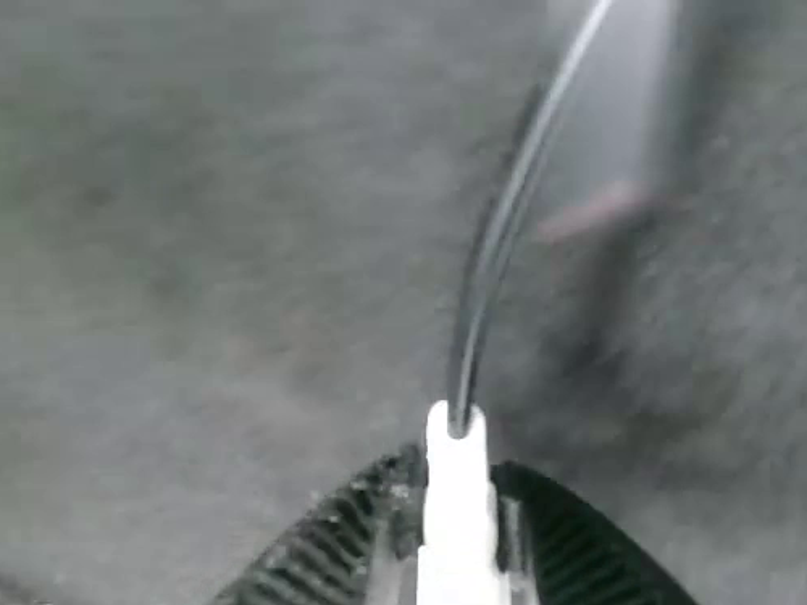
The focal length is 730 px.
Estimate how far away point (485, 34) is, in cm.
8.9
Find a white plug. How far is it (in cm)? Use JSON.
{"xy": [464, 588], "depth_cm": 12.2}
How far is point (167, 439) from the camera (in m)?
0.159
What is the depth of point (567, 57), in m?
0.087
